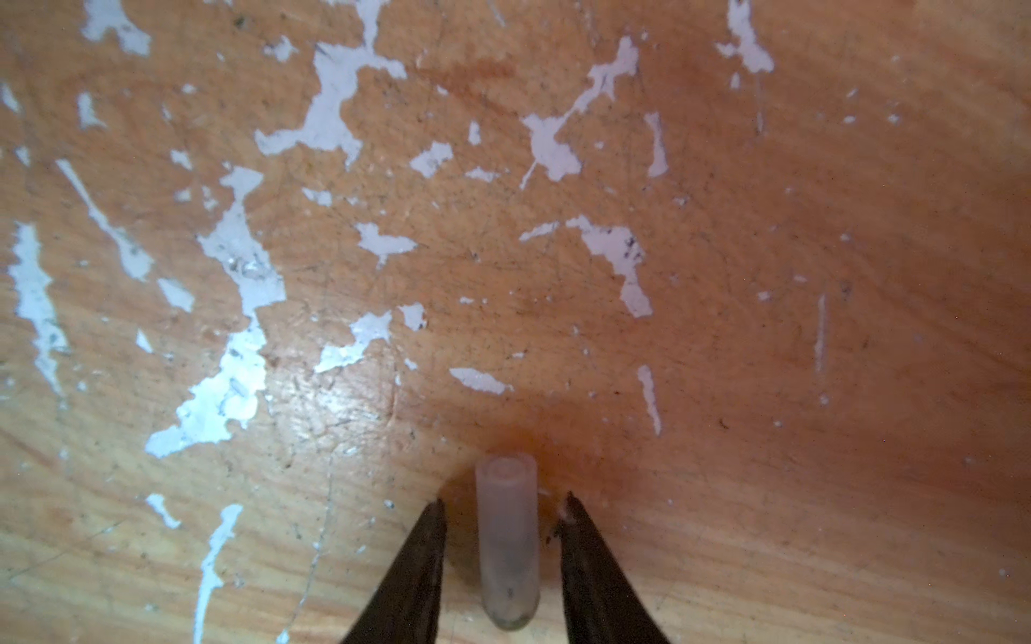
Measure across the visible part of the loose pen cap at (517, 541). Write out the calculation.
Real size ≈ 1.6 cm
Edges: (478, 543), (541, 540)
Size in pixels = sqrt((541 - 478)^2 + (543 - 540)^2) = 63 px
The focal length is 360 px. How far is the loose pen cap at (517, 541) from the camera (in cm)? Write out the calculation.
Distance = focal length * real size / size in pixels = 360 * 1.6 / 63 = 9.1 cm
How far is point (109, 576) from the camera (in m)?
0.09
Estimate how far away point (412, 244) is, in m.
0.09
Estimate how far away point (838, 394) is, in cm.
10.3
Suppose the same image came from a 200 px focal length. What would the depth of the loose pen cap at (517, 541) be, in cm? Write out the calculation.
Distance = focal length * real size / size in pixels = 200 * 1.6 / 63 = 5.1 cm
